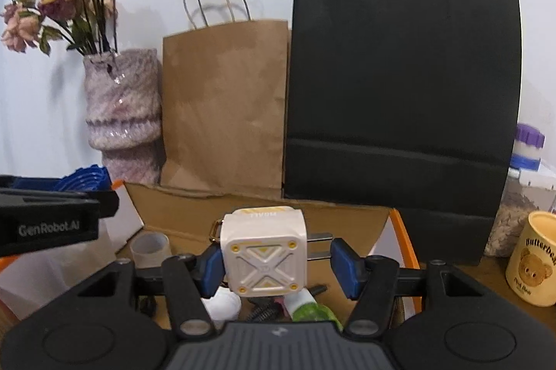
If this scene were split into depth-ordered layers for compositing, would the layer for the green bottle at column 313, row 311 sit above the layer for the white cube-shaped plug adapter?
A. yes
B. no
B. no
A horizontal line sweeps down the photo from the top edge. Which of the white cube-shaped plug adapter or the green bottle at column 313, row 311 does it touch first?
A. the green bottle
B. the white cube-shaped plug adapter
B. the white cube-shaped plug adapter
